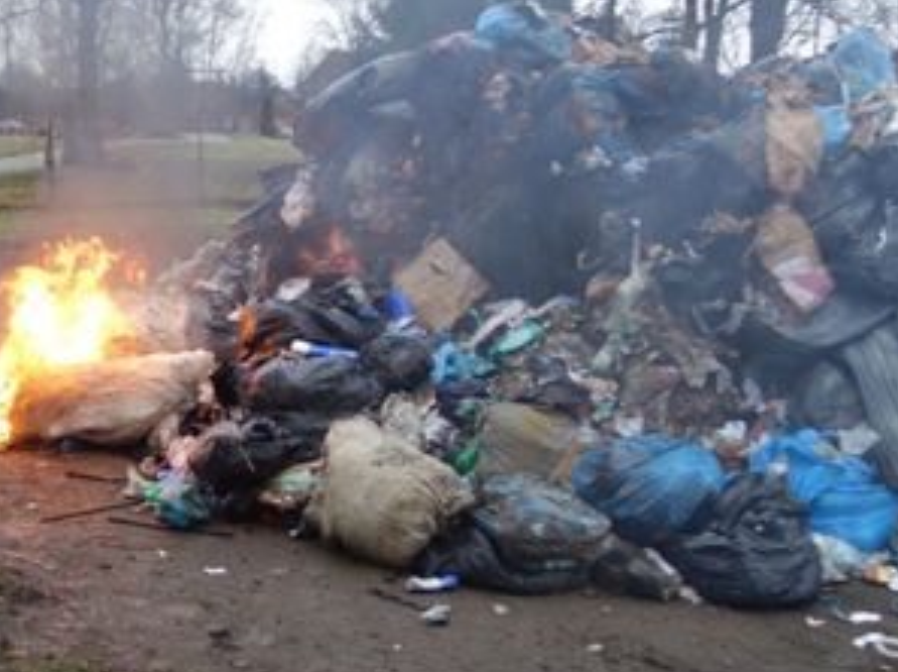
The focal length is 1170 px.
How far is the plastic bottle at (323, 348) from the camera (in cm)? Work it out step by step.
Edges: (289, 345), (355, 357)
Actual size ≈ 33.6 cm
Size in pixels = √((355 − 289)² + (357 − 345)²) = 67 px
Distance = focal length × actual size ÷ size in pixels = 1170 × 33.6 ÷ 67 = 586.7 cm
